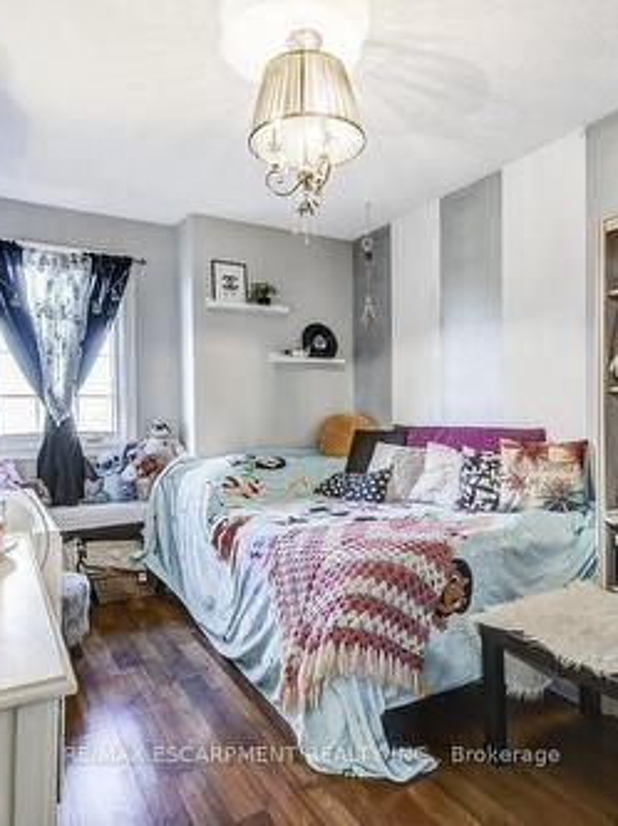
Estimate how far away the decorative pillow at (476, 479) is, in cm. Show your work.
Endpoints: (479, 449), (479, 511)
Real size ≈ 29.3 cm
Apparent size = 511 - 449 = 62 px
Focal length ≈ 580 px
Depth = focal length × real size / apparent size = 580 × 29.3 / 62 = 274.1 cm
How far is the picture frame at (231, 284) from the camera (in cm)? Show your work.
Endpoints: (229, 260), (229, 304)
Real size ≈ 29.3 cm
Apparent size = 304 - 260 = 44 px
Depth = focal length × real size / apparent size = 580 × 29.3 / 44 = 386.2 cm
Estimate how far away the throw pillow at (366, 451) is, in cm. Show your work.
Endpoints: (350, 443), (405, 443)
Real size ≈ 33.9 cm
Apparent size = 405 - 350 = 55 px
Depth = focal length × real size / apparent size = 580 × 33.9 / 55 = 357.5 cm
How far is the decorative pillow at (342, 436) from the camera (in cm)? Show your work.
Endpoints: (318, 426), (373, 426)
Real size ≈ 38.0 cm
Apparent size = 373 - 318 = 55 px
Depth = focal length × real size / apparent size = 580 × 38.0 / 55 = 400.7 cm
